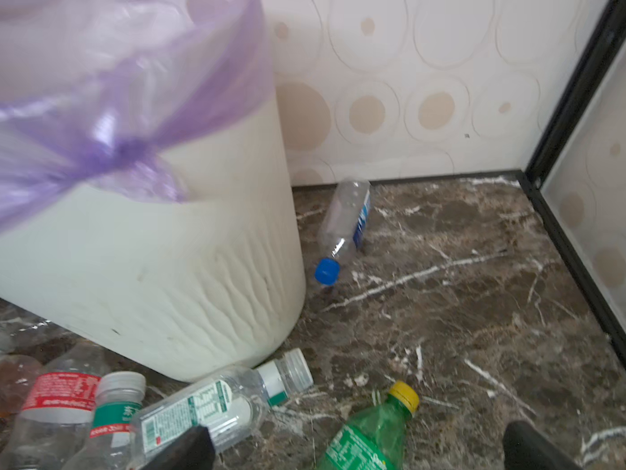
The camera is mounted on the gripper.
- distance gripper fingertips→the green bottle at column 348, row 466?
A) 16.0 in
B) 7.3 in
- B)
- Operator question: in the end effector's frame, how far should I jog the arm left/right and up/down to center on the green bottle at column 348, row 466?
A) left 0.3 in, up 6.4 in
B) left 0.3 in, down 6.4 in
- B)
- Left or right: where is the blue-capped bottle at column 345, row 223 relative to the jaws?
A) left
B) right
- A)
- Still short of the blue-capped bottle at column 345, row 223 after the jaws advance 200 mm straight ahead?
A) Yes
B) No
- A)
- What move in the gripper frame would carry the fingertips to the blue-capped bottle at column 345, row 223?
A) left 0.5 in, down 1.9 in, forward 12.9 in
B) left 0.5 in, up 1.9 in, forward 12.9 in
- A)
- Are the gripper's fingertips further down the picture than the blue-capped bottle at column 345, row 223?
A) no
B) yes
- B)
